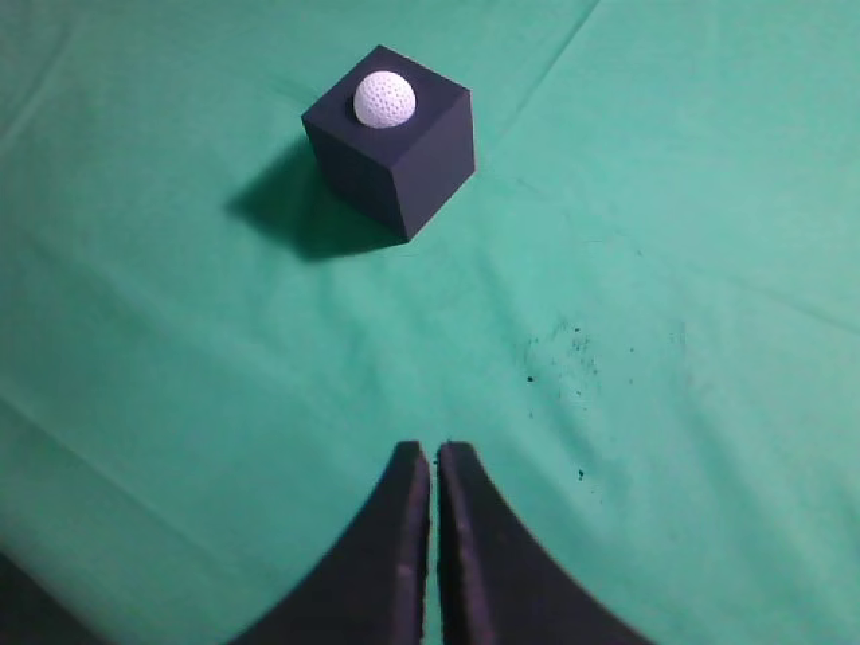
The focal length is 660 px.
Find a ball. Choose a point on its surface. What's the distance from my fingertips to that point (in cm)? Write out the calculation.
Where the fingertips would meet: pixel (426, 436), depth ≈ 12.1 cm
Ball: pixel (386, 98), depth ≈ 41.3 cm
Ahead = object depth - fingertip depth = 41.3 - 12.1 = 29.2 cm
Right of the fingertips ≈ -2.8 cm
Down from the fingertips ≈ -15.0 cm
Distance = √(ahead² + right² + down²) = √(29.2² + (-2.8)² + (-15.0)²) = 32.9 cm
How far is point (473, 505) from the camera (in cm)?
8.8
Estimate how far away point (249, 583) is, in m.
0.371
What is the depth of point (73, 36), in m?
0.623
